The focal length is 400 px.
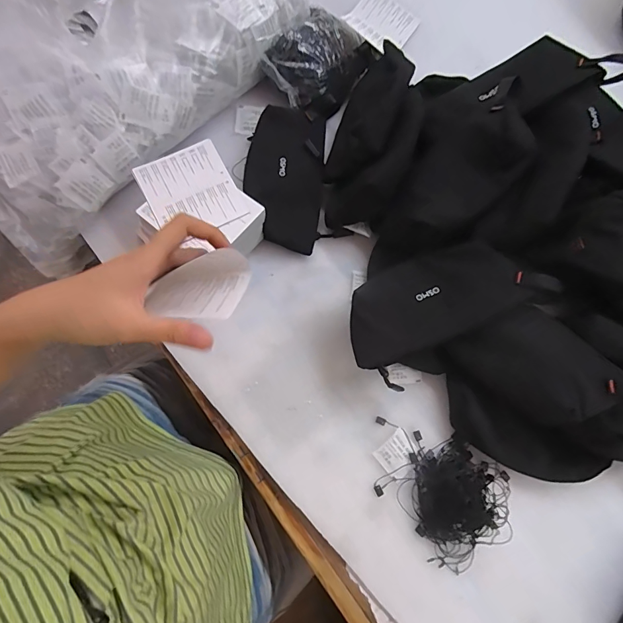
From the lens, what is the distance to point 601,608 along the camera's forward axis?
39.8 cm

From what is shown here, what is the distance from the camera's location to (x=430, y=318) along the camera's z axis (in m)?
0.41

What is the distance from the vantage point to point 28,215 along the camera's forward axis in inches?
17.00

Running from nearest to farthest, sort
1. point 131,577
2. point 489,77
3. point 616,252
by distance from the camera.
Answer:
point 131,577, point 616,252, point 489,77

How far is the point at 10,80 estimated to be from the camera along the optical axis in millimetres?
420

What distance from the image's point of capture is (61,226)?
45.0 centimetres

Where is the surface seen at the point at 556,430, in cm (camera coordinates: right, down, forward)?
(23.7, 11.5, 38.3)

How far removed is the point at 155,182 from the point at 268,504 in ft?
1.18

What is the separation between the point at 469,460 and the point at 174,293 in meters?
0.35

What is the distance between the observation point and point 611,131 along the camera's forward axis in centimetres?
40.0

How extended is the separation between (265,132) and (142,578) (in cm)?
46.3

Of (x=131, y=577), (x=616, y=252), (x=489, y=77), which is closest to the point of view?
(x=131, y=577)

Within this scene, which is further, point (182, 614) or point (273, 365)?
point (273, 365)

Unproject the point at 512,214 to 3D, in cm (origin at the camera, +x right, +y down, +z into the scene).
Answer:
(20.9, -10.1, 41.2)

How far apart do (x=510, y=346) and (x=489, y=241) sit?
112 mm

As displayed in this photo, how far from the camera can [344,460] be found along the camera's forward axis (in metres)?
0.42

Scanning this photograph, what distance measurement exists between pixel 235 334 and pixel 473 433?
10.98 inches

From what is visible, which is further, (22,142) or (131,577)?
(22,142)

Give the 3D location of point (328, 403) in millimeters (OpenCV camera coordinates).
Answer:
(18, 100, 434)

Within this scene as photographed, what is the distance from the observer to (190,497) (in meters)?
0.35

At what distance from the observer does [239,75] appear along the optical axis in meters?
0.49

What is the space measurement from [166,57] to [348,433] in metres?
0.47

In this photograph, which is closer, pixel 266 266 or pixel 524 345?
pixel 524 345
